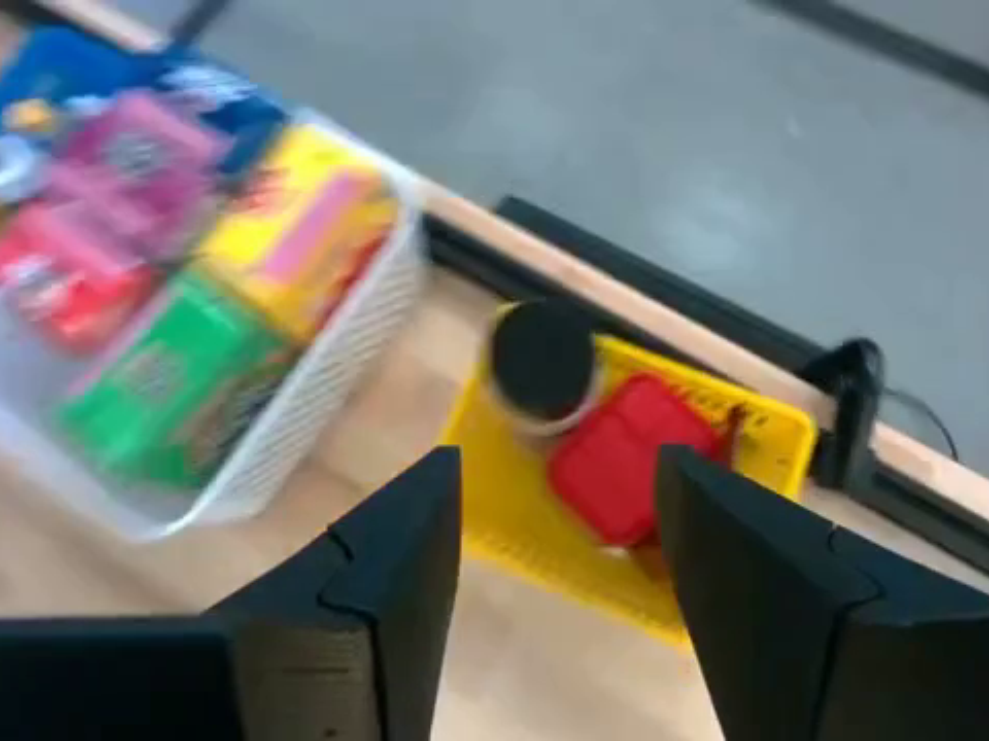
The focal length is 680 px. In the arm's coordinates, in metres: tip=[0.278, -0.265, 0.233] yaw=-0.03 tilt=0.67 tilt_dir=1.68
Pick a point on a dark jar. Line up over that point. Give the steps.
Dark jar: at (540, 355)
Spot straight below the gripper: (580, 546)
Offset right in the image ~ -0.012 m
Offset up in the image ~ 0.062 m
Image right, in the arm's axes = (cos(yaw), sin(yaw)) = (cos(-0.03), sin(-0.03)) = (1.000, -0.030)
Image up, in the arm's axes = (-sin(yaw), cos(yaw)) = (0.030, 1.000)
Move = offset right * image right + offset up * image up = -0.012 * (1.000, -0.030) + 0.062 * (0.030, 1.000) = (-0.010, 0.062) m
Goal = tip + move = (0.278, -0.265) + (-0.010, 0.062) = (0.268, -0.203) m
Distance to move = sqrt((-0.010)**2 + 0.062**2) = 0.063 m
Lined up before moving (within 0.02 m)? 0.063 >= 0.02, so no
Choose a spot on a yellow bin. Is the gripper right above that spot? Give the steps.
Yellow bin: at (759, 437)
Spot straight below the gripper: (580, 546)
Offset right in the image ~ 0.088 m
Offset up in the image ~ 0.050 m
Image right, in the arm's axes = (cos(yaw), sin(yaw)) = (cos(-0.03), sin(-0.03)) = (1.000, -0.030)
Image up, in the arm's axes = (-sin(yaw), cos(yaw)) = (0.030, 1.000)
Move = offset right * image right + offset up * image up = 0.088 * (1.000, -0.030) + 0.050 * (0.030, 1.000) = (0.089, 0.047) m
Goal = tip + move = (0.278, -0.265) + (0.089, 0.047) = (0.367, -0.218) m
Distance to move = sqrt(0.089**2 + 0.047**2) = 0.101 m
Lined up (within 0.02 m)? 0.101 >= 0.02, so no
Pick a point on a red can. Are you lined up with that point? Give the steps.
Red can: at (621, 472)
Spot straight below the gripper: (580, 546)
Offset right in the image ~ 0.017 m
Offset up in the image ~ 0.025 m
Image right, in the arm's axes = (cos(yaw), sin(yaw)) = (cos(-0.03), sin(-0.03)) = (1.000, -0.030)
Image up, in the arm's axes = (-sin(yaw), cos(yaw)) = (0.030, 1.000)
Move = offset right * image right + offset up * image up = 0.017 * (1.000, -0.030) + 0.025 * (0.030, 1.000) = (0.018, 0.024) m
Goal = tip + move = (0.278, -0.265) + (0.018, 0.024) = (0.296, -0.241) m
Distance to move = sqrt(0.018**2 + 0.024**2) = 0.030 m
Lined up (within 0.02 m)? 0.030 >= 0.02, so no
